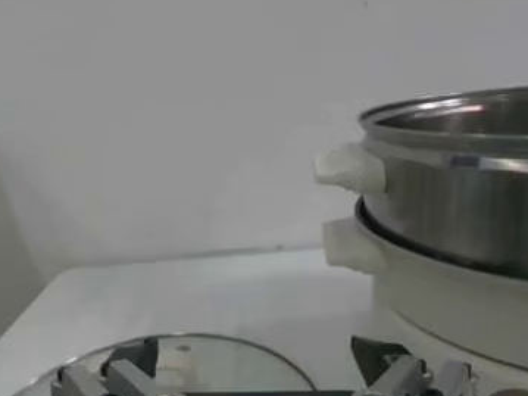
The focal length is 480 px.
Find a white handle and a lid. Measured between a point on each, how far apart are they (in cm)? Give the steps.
White handle: at (349, 168), depth ≈ 32.5 cm
Lid: at (208, 362), depth ≈ 46.3 cm
Gap in the image plane ≈ 19.6 cm
Depth gap = 46.3 − 32.5 = 13.8 cm
Straight-line distance = √(gap in the image plane² + depth gap²) = √(19.6² + 13.8²) = 24.0 cm
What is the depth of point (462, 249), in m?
0.272
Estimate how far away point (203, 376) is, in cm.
43.9
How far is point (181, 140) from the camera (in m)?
0.681
